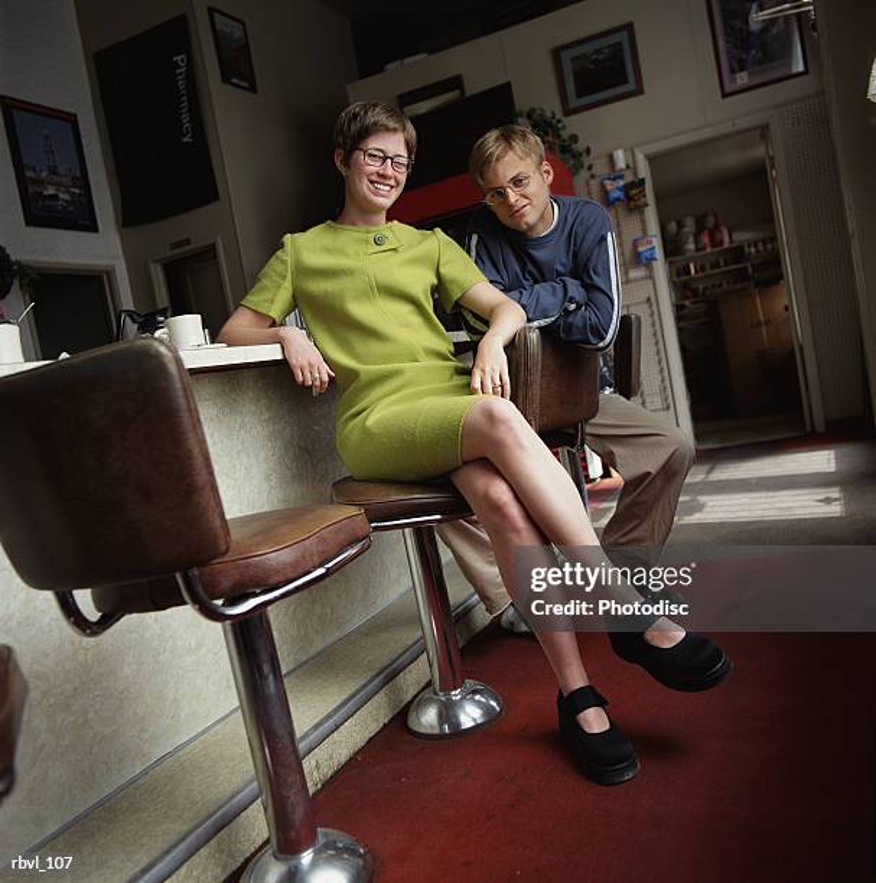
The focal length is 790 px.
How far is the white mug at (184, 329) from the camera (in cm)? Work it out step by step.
Endpoints: (167, 333), (207, 333)
Physical size ≈ 8.3 cm
Apparent size = 207 - 167 = 40 px
Distance = focal length · physical size / apparent size = 790 · 8.3 / 40 = 163.9 cm
